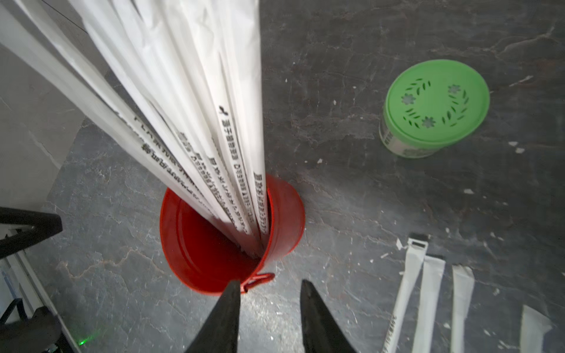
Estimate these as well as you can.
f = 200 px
To get the tool pointing straight at the green-lidded jar, which way do I go and by how much? Reply in plain English.
Answer:
Needs 5.1 inches right and 2.6 inches up to point at the green-lidded jar.
What distance is the green-lidded jar from the camera at? Answer in a sentence.
Answer:
The camera is 6.2 inches from the green-lidded jar.
